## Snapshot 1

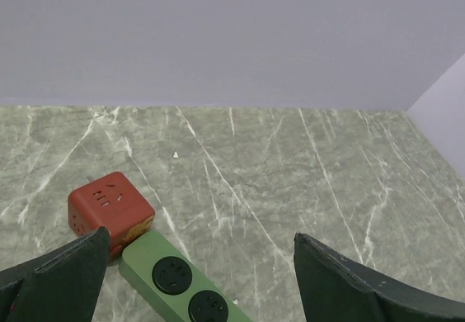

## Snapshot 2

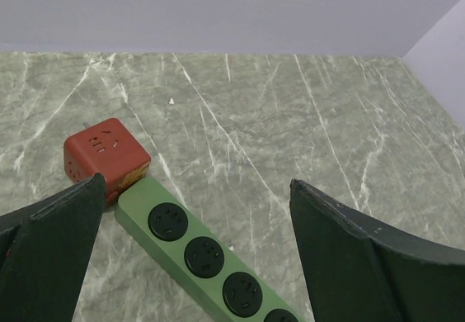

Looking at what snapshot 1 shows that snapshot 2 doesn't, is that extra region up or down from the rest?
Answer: up
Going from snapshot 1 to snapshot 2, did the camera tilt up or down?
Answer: down
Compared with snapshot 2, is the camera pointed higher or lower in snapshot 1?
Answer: higher
